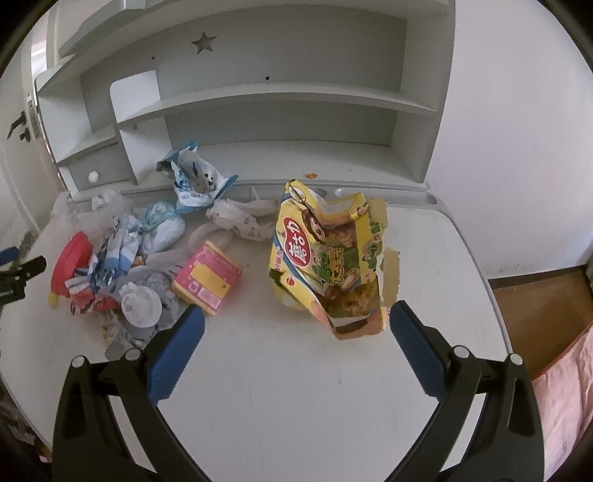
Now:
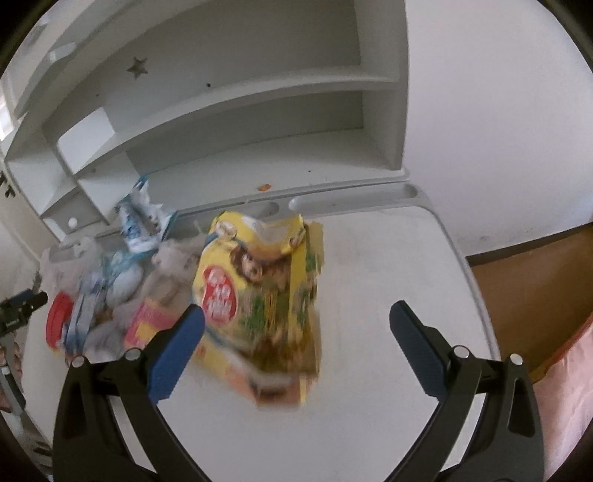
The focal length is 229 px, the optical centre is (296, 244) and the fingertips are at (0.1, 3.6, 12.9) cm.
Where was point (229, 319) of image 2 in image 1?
[306, 262]
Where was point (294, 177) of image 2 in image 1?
[337, 172]
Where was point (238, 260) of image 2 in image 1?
[307, 220]
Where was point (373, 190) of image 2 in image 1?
[402, 194]
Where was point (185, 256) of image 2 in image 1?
[245, 214]
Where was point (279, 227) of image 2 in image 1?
[338, 203]
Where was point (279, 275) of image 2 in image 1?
[343, 237]
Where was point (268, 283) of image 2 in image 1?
[332, 243]
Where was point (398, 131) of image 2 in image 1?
[427, 152]
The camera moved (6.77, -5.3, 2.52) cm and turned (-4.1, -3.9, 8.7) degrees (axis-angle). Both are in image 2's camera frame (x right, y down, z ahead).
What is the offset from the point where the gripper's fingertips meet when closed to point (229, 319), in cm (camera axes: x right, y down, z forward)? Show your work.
Same point in image 1: (306, 262)
Lens distortion: small
Without the rotation = (306, 262) rotated by (4.1, 3.9, -8.7) degrees = (323, 243)
Disparity in x = 323 - 229 = 94 px
Pixels from centre = 323 - 296 = 27 px
Depth = (focal length * move right - pixels from centre * move ahead) / disparity = (229 * 6.77 - 27 * 2.52) / 94 = (1550.33 - 68.04) / 94 = 1482.29 / 94 = 15.8 cm
Right of the camera: about -4.9 cm
Down from the camera: about 5.5 cm
From the fingertips = (right, down, depth) - fingertips = (-4.9, 5.5, 15.8) - (0.1, 3.6, 12.9) = (-5.0, 1.9, 2.9) cm
If I closed now, would that point be between the fingertips? no
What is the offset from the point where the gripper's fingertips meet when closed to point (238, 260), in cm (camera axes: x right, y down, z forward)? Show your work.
Same point in image 1: (307, 220)
Lens distortion: small
Without the rotation = (307, 220) rotated by (4.1, 3.9, -8.7) degrees = (318, 201)
Disparity in x = 318 - 238 = 80 px
Pixels from centre = 318 - 296 = 22 px
Depth = (focal length * move right - pixels from centre * move ahead) / disparity = (229 * 6.77 - 22 * 2.52) / 80 = (1550.33 - 55.44) / 80 = 1494.89 / 80 = 18.7 cm
Right of the camera: about -4.9 cm
Down from the camera: about 1.4 cm
From the fingertips = (right, down, depth) - fingertips = (-4.9, 1.4, 18.7) - (0.1, 3.6, 12.9) = (-5.0, -2.2, 5.8) cm
If I closed now, would that point be between the fingertips? no
